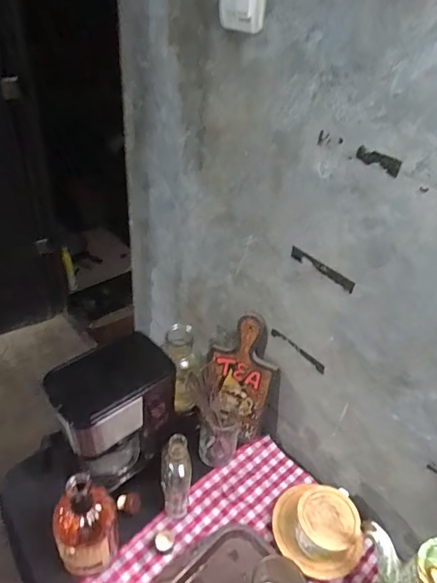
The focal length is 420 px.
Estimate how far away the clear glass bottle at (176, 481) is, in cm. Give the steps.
Edge pixels: (176, 433), (176, 519)
Real size ≈ 15.1 cm
Apparent size = 519 - 433 = 86 px
Depth = focal length × real size / apparent size = 420 × 15.1 / 86 = 73.7 cm
